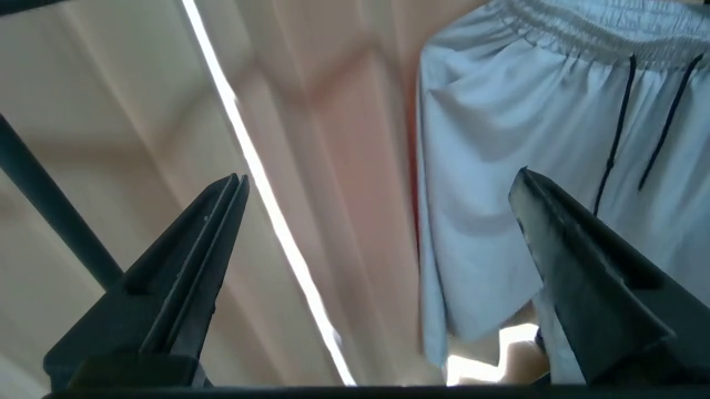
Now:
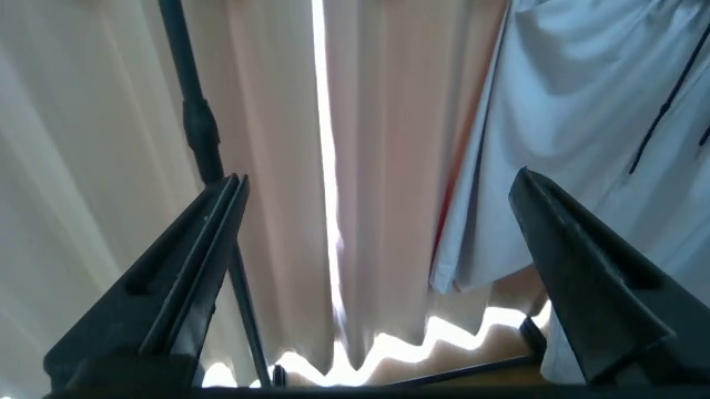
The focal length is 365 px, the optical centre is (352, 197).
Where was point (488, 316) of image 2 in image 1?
[504, 338]
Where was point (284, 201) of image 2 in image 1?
[268, 316]
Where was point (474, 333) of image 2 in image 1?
[495, 363]
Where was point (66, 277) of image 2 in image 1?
out of view
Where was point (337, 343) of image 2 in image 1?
out of view
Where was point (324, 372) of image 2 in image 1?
out of view
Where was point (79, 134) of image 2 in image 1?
[25, 340]
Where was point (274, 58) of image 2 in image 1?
hidden
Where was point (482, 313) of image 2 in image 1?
[497, 340]
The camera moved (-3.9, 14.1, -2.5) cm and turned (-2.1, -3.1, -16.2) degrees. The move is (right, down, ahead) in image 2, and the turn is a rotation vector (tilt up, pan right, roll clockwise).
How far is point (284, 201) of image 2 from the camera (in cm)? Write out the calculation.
In image 1: (268, 316)
Lens distortion: small
Corrected for the turn = (268, 316) rotated by (2.1, 3.1, 16.2) degrees = (262, 275)
Shift in y = 275 - 201 = 74 px
Pixels from centre = 275 - 197 = 78 px
Depth = (focal length × move down - pixels from centre × move ahead) / shift = (365 × 14.1 - 78 × (-2.5)) / 74 = (5146.5 - (-195)) / 74 = 5341.5 / 74 = 72.2 cm
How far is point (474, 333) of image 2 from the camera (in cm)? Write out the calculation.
In image 1: (495, 363)
Lens distortion: small
Corrected for the turn = (495, 363) rotated by (2.1, 3.1, 16.2) degrees = (464, 386)
Shift in y = 386 - 333 = 53 px
Pixels from centre = 386 - 197 = 189 px
Depth = (focal length × move down - pixels from centre × move ahead) / shift = (365 × 14.1 - 189 × (-2.5)) / 53 = (5146.5 - (-472.5)) / 53 = 5619 / 53 = 106.0 cm
